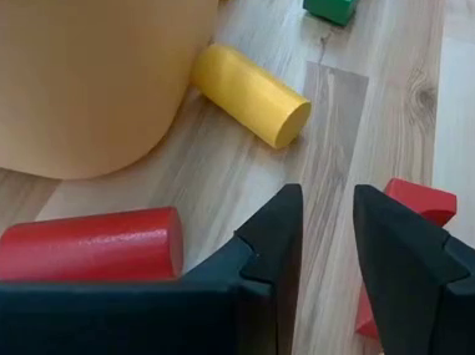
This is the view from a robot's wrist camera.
Which way is the red cylinder at (86,246), left or right of the gripper jaws? Answer in a sentence.
The red cylinder at (86,246) lies to the gripper's left.
Which way is the yellow cylinder at (251,95), left or right of the gripper jaws? Answer in a sentence.
The yellow cylinder at (251,95) lies to the gripper's left.
Looking down the gripper's axis, how far ahead of the tips is the red cylinder at (86,246) (inches)? Answer in a sentence.
In the gripper's forward direction, the gap from the tips to the red cylinder at (86,246) measures 1.1 in.
Estimate how much forward motion is left before the fingertips come level with the yellow cylinder at (251,95). Report lengths in inches. Answer in a sentence.
The approach-axis offset between the TCP and the yellow cylinder at (251,95) is 4.0 in.
